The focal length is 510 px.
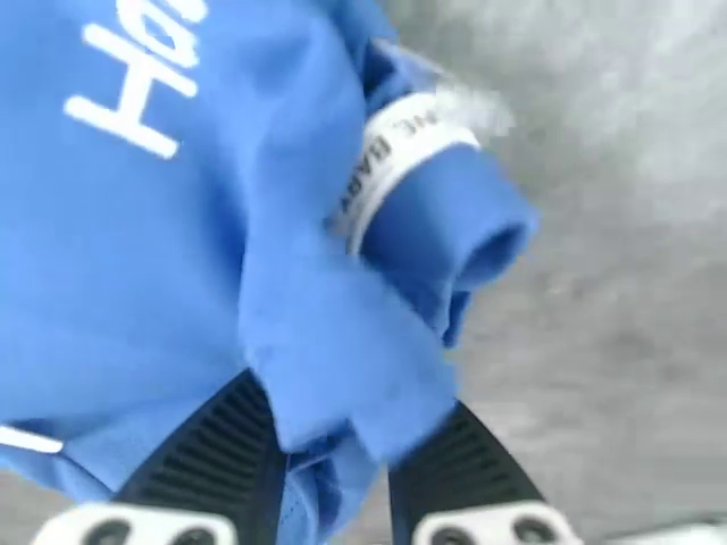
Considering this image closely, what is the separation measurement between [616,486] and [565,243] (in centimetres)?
8.5

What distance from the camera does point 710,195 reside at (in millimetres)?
109

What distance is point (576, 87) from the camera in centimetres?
10.1

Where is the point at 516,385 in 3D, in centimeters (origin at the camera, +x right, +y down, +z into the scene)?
(3.9, 3.1, 14.0)

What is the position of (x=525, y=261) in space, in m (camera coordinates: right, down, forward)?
(0.036, -0.003, 0.122)

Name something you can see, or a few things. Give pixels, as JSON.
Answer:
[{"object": "collar band", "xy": [392, 159]}]

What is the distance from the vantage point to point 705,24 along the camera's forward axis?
9.3cm

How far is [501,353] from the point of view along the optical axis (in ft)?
0.45

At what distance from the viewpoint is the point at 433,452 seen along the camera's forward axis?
0.09 metres

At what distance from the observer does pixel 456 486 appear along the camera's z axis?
0.09 m

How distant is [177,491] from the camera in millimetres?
83

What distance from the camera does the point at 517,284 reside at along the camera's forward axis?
0.12 m

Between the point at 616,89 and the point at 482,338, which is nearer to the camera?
the point at 616,89

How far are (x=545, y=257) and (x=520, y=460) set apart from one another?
0.07 m

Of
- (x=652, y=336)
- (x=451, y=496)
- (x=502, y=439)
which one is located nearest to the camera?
(x=451, y=496)

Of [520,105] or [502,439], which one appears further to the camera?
[502,439]

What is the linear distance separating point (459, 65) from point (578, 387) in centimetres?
9.0
